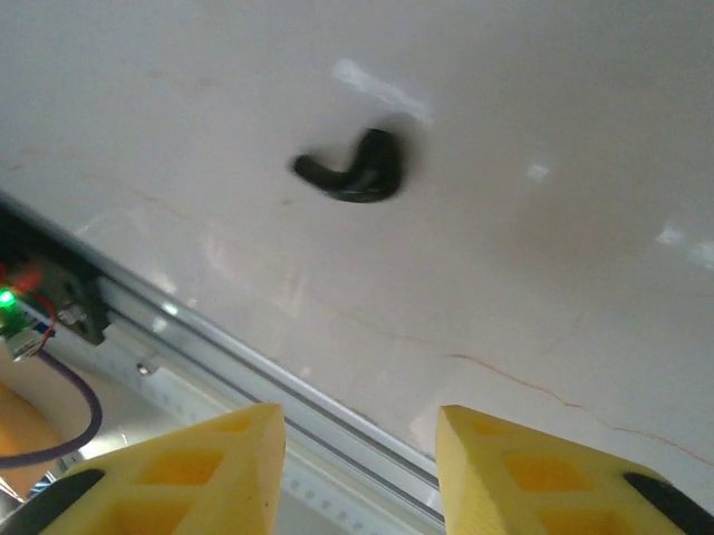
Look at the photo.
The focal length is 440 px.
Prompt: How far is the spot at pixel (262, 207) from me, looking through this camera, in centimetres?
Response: ~13.6 cm

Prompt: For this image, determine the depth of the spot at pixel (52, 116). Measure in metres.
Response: ~0.157 m

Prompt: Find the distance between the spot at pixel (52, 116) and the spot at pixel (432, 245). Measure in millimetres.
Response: ~144 mm

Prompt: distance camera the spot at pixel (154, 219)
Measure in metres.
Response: ~0.167 m

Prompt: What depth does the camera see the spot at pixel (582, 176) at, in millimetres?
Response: ~88 mm

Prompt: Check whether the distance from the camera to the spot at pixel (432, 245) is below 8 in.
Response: yes

